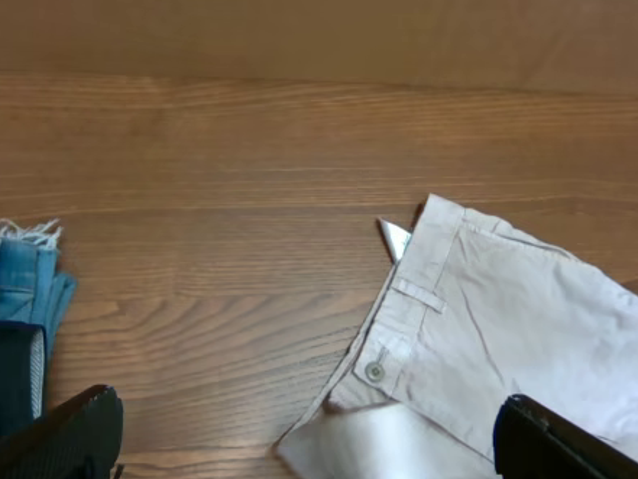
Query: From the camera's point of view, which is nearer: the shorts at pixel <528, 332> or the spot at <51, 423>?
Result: Closer: the spot at <51, 423>
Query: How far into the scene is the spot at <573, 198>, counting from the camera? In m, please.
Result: Estimated at 0.539 metres.
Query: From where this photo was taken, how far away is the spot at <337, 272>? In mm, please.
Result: It's about 449 millimetres away.
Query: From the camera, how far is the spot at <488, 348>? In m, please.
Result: Looks like 0.441 metres.
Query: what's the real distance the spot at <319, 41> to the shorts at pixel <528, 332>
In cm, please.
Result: It comes to 36.0 centimetres.
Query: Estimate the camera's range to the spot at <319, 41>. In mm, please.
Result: 488 millimetres.
